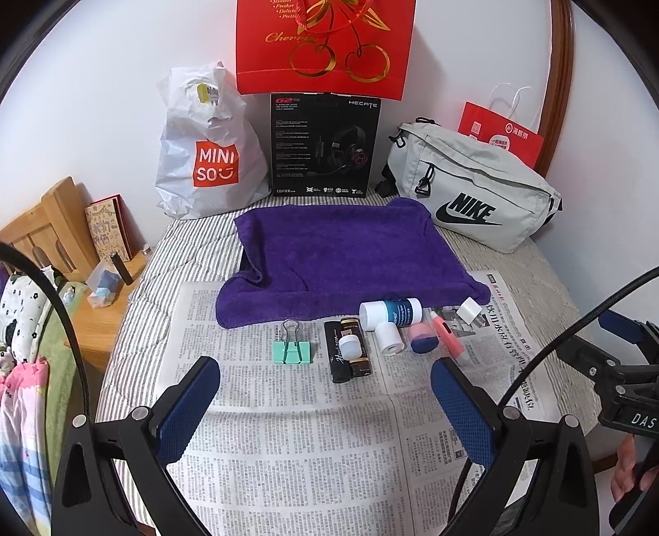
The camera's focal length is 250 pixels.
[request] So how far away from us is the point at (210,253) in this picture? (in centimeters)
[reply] 40.3 cm
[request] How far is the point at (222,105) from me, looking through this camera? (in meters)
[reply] 0.289 m
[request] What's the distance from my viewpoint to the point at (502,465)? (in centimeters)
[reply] 4.2 cm
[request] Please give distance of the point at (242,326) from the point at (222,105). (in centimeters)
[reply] 33.1 cm
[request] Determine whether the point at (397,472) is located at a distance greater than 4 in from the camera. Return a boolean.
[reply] true
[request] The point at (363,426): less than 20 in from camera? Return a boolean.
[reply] true
